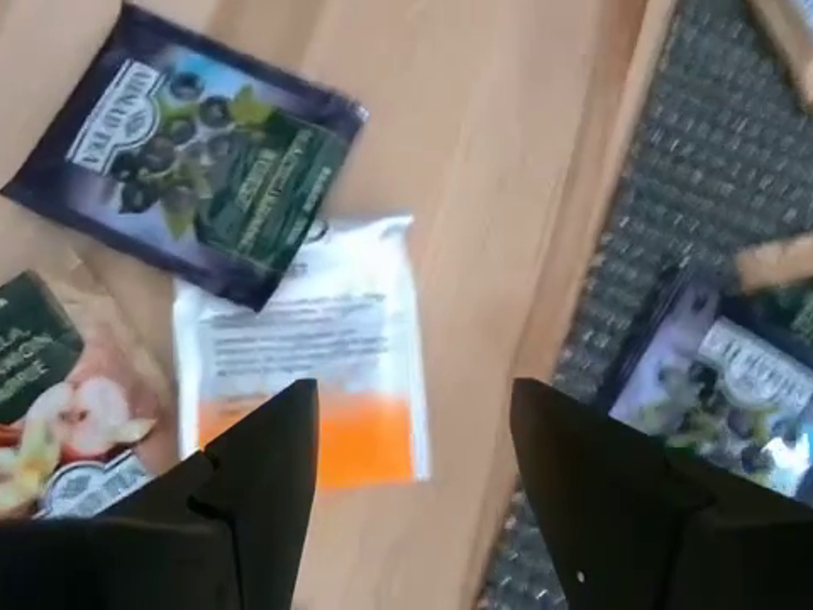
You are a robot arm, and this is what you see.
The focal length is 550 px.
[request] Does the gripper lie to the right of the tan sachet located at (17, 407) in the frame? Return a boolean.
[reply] True
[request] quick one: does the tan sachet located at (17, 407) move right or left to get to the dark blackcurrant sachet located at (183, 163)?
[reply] right
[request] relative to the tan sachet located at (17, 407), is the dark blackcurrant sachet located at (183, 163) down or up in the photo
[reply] up
